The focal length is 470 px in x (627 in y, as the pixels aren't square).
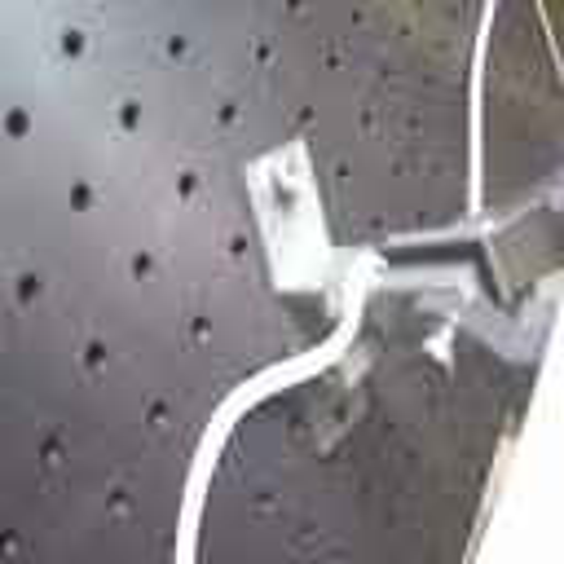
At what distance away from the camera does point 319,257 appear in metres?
0.171

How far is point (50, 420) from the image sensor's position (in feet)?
0.383

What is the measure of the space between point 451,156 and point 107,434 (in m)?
0.198

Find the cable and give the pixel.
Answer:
(253,389)

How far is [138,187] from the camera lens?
133 millimetres

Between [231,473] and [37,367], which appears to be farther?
[231,473]

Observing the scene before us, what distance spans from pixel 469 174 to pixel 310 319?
134 millimetres

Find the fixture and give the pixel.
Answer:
(306, 231)

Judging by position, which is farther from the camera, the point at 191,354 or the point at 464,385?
the point at 464,385

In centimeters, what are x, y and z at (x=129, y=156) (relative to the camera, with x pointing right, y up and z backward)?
(-4.7, 2.9, -13.2)

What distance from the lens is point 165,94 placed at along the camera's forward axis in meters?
0.138

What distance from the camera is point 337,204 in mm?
183

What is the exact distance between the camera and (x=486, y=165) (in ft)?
0.861

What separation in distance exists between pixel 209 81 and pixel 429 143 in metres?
0.124

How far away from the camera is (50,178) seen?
0.117m

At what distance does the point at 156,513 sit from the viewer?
136mm

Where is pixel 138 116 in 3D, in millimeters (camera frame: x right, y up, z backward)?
(-46, 40, -136)

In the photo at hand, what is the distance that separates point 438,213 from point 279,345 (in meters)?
0.110
